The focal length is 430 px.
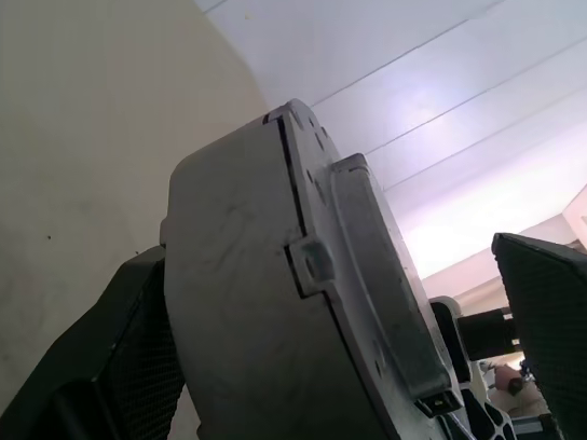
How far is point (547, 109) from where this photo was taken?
1.016 meters

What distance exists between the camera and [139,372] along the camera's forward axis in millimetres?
67

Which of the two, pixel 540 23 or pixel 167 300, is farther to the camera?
pixel 540 23

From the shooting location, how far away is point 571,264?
71mm

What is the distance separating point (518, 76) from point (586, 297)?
40.01 inches

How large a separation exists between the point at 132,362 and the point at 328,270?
3.3 centimetres

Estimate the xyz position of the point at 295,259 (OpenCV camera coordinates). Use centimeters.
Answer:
(0.0, 0.6, 6.9)

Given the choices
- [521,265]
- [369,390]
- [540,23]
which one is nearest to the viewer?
[369,390]

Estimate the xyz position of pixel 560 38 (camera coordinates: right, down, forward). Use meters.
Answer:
(0.559, -0.382, 0.856)

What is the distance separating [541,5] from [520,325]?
941 millimetres

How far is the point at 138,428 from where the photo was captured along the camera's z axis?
0.066m

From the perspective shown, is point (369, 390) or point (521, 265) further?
point (521, 265)

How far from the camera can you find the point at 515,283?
0.090 meters

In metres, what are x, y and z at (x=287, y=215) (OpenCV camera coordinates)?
(-0.001, -0.001, 0.072)

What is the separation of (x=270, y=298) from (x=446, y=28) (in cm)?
94.7

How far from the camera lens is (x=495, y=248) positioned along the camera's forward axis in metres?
0.101

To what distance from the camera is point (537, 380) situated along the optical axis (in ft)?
0.275

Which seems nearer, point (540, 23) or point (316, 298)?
point (316, 298)

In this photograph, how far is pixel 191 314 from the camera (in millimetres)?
72

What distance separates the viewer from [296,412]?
0.215 ft

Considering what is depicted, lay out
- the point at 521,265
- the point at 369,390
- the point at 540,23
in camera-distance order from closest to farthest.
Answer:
the point at 369,390
the point at 521,265
the point at 540,23

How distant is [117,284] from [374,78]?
0.942 m

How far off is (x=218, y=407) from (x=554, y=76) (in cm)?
110.7
